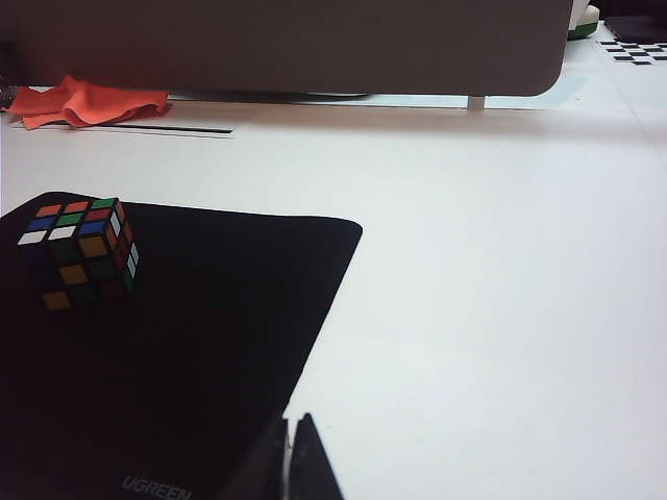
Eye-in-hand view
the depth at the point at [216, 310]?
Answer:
33.7 centimetres.
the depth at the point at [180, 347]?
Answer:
30.8 centimetres.
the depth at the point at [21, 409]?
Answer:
27.3 centimetres.
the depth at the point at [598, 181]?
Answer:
47.4 centimetres.
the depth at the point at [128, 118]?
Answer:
73.3 centimetres.
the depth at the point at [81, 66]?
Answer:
81.3 centimetres.
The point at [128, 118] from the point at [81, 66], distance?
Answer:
17.9 centimetres.
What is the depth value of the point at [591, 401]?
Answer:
25.9 centimetres.
